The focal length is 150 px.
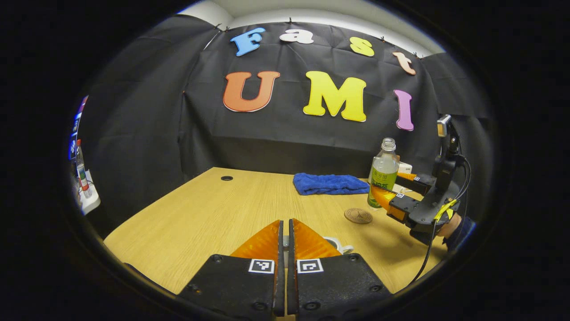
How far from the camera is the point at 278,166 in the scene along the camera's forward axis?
2.356 ft

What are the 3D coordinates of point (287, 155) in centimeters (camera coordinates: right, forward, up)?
(1.7, 70.1, 3.9)

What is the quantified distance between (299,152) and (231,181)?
0.353m

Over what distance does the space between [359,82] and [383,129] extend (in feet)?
1.083

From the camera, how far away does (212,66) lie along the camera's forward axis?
0.610m

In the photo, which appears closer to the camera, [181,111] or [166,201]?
[166,201]

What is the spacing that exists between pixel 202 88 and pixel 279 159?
2.211ft

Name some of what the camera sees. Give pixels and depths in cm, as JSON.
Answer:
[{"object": "coaster", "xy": [358, 216], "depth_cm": 34.5}, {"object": "light wooden table", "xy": [213, 209], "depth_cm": 33.1}]

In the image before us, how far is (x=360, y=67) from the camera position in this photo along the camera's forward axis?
577mm

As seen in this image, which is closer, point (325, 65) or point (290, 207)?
point (290, 207)

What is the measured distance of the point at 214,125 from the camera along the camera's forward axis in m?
0.683

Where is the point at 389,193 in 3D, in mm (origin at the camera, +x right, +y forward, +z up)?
(198, 209, -65)

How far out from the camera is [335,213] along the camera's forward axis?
375mm

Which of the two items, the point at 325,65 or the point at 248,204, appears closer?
the point at 248,204

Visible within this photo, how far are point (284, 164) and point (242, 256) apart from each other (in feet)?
2.095

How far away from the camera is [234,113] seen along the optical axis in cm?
67.6

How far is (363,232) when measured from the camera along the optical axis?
27.6 cm

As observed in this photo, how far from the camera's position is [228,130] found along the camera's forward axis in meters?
0.688
